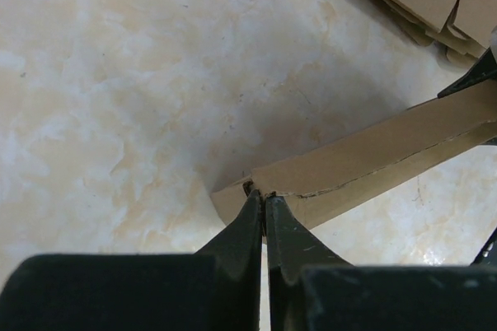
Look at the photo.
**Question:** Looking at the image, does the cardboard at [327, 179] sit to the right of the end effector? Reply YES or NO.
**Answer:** YES

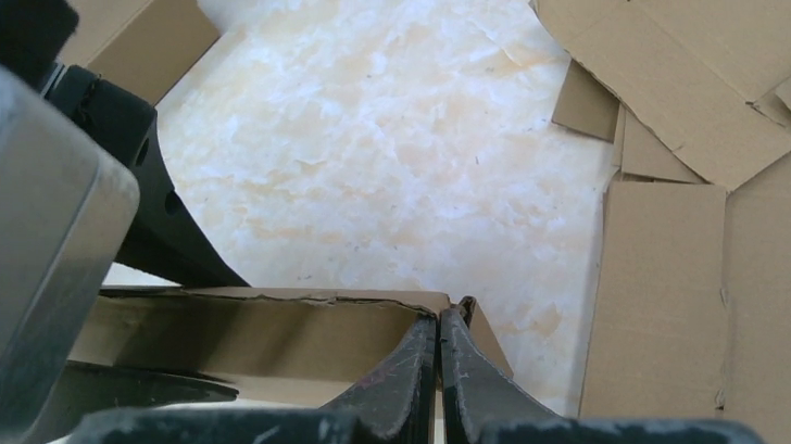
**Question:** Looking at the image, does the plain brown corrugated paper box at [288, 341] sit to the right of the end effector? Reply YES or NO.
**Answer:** NO

